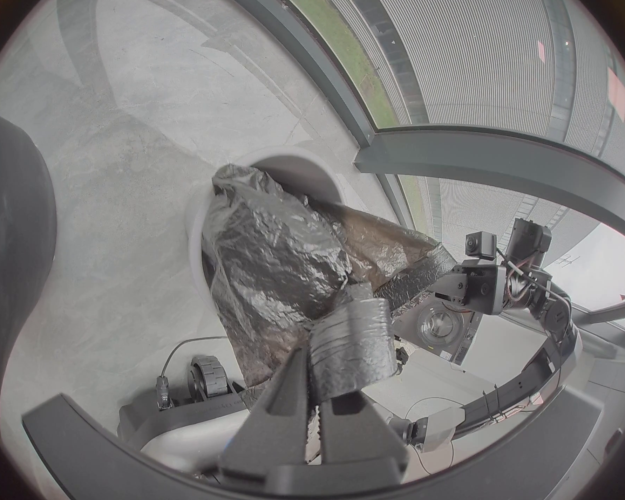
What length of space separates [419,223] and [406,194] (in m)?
0.360

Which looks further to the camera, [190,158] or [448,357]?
[448,357]

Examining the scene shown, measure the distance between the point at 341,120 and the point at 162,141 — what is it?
521 mm

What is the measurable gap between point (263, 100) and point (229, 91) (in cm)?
8.2

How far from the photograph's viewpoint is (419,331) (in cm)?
163.0

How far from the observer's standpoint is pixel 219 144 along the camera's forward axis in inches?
12.30

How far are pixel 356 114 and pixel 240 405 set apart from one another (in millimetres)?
838

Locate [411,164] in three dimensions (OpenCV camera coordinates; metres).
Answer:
(0.303, -0.262, 0.482)

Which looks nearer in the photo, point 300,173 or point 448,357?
point 300,173

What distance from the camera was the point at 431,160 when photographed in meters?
0.435

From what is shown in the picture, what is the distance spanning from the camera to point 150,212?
25.9 cm

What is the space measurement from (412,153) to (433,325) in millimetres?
1798

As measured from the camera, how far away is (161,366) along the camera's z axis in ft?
1.057

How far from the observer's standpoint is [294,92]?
378 mm

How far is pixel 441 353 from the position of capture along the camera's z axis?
138.7cm

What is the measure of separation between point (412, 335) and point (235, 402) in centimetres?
193.7

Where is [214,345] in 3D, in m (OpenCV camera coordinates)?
(-0.269, 0.263, 0.423)

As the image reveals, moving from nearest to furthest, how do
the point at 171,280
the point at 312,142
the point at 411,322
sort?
the point at 171,280 < the point at 312,142 < the point at 411,322

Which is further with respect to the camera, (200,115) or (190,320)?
(190,320)

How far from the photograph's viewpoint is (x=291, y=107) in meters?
0.389

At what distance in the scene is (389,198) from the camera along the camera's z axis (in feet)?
2.859

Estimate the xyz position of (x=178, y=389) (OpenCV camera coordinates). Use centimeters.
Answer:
(-38.2, 39.8, 35.9)

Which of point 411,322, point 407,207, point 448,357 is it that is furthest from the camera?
point 411,322
